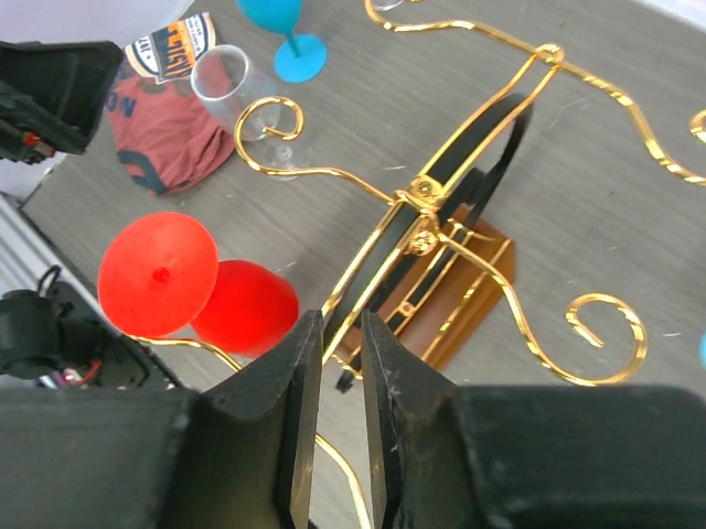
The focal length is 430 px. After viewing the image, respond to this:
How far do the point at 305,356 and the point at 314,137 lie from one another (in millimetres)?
499

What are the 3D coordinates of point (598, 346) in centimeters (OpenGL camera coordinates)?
(25.9, -7.9, -44.3)

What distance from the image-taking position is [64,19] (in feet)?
1.957

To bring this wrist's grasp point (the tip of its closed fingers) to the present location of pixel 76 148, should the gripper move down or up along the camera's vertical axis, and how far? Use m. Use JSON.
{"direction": "up", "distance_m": 0.096}

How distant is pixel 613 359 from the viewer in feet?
1.434

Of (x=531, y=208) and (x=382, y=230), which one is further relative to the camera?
(x=531, y=208)

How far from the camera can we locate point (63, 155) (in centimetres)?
67.4

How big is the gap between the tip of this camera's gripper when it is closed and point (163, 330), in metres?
0.135

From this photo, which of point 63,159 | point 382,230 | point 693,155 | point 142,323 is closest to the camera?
point 382,230

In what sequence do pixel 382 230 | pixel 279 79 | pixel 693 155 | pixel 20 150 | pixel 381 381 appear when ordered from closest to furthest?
pixel 381 381 → pixel 382 230 → pixel 20 150 → pixel 693 155 → pixel 279 79

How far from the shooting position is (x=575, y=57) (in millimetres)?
507

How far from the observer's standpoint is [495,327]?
468 mm

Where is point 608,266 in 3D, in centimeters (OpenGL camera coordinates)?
(27.7, 0.4, -45.5)

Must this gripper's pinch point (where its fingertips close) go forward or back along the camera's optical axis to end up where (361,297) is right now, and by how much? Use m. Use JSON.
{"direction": "forward", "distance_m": 0.073}

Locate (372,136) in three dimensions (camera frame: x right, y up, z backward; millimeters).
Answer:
(32, 168, -544)

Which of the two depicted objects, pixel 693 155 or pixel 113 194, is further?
pixel 113 194

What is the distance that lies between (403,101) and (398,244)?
0.386 meters

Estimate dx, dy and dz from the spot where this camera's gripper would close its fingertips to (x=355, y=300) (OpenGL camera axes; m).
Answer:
(0.007, 0.002, -0.074)

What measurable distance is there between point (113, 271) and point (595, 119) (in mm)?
511

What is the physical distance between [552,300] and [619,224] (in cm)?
11.0

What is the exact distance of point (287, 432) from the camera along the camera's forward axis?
0.238 feet

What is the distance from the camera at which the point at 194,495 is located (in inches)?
1.57

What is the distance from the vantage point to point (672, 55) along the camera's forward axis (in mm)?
483

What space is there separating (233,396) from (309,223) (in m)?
0.471

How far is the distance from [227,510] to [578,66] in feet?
1.964

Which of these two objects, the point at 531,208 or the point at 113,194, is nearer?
the point at 531,208

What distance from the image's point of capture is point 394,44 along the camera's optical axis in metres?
0.562
